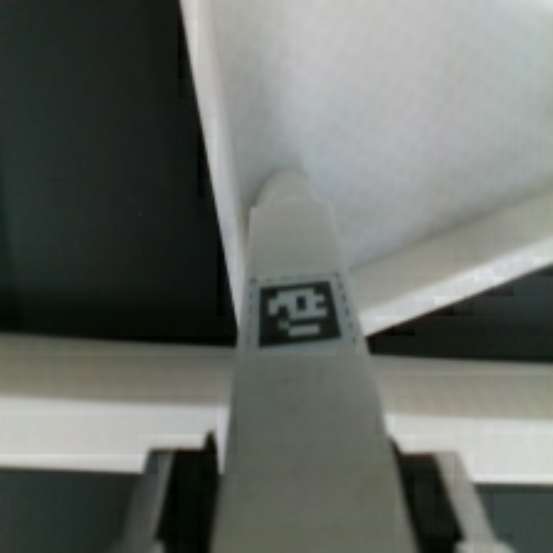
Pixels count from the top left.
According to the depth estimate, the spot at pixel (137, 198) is 7.0 inches from the camera.
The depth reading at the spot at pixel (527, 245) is 7.3 inches.
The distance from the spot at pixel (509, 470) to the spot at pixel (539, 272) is 2.2 inches.
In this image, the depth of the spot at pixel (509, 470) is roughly 7.1 inches.
